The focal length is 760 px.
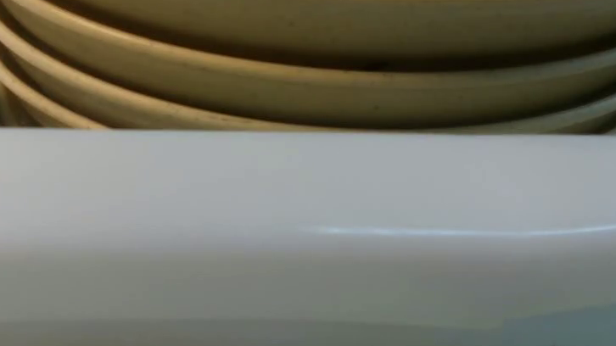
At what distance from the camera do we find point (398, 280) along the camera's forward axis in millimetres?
146

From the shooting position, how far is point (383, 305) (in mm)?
151

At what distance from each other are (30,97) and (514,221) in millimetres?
127

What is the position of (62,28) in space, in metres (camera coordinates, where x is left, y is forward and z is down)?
(0.059, 0.184, -0.035)

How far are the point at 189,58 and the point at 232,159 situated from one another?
4.2 centimetres

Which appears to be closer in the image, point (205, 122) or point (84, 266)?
point (84, 266)

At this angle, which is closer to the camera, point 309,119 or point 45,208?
point 45,208

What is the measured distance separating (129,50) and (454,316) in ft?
0.310

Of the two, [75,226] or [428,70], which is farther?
[428,70]

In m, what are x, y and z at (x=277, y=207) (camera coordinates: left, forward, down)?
(0.006, 0.139, 0.006)

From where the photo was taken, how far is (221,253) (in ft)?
0.441

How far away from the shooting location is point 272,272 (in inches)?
5.47

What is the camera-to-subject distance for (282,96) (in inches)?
7.06

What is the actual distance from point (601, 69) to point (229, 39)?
91 mm

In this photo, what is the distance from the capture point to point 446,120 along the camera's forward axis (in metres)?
0.189

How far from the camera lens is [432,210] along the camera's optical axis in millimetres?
145

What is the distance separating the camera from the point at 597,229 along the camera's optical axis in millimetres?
150

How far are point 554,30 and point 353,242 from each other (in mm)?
81

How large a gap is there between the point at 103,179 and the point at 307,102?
0.061 metres

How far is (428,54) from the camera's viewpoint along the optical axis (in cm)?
18.0

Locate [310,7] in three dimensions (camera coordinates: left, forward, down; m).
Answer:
(0.000, 0.168, -0.036)
